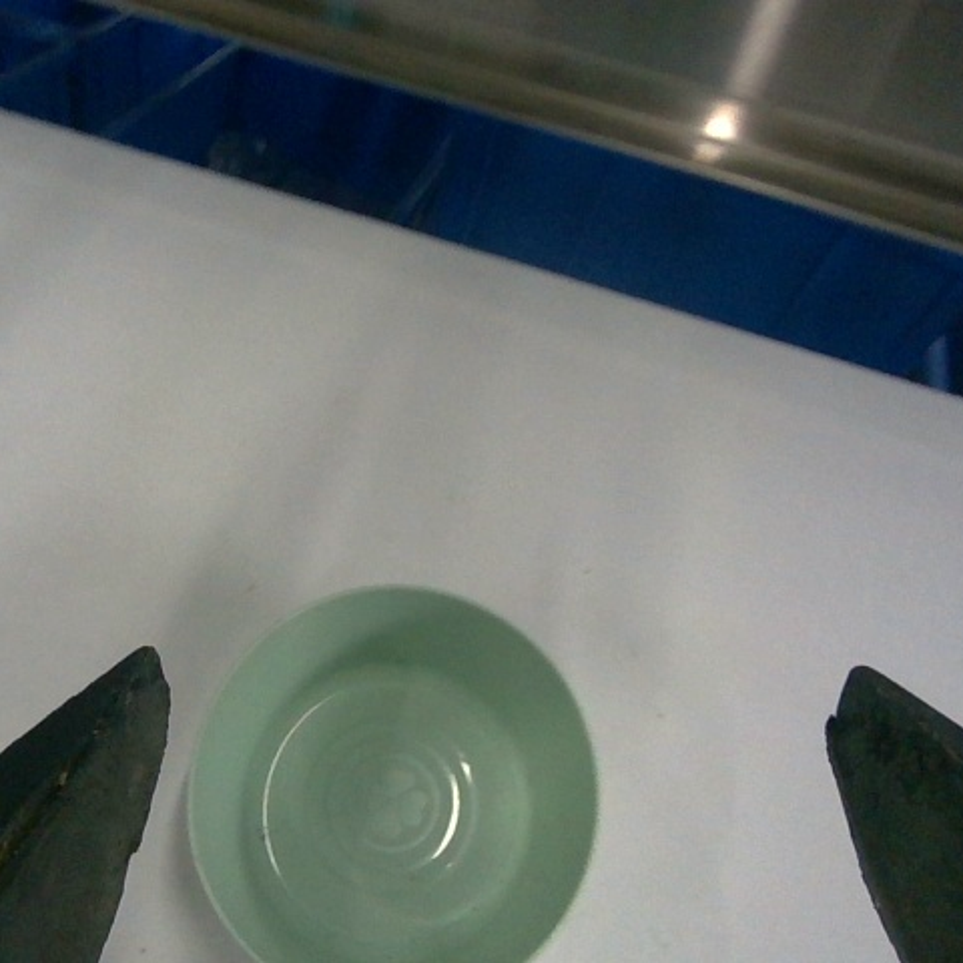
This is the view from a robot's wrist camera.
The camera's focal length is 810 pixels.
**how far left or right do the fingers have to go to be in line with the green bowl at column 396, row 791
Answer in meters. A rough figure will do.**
0.02 meters to the left

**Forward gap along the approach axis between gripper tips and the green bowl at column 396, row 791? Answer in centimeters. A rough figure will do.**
11 centimeters

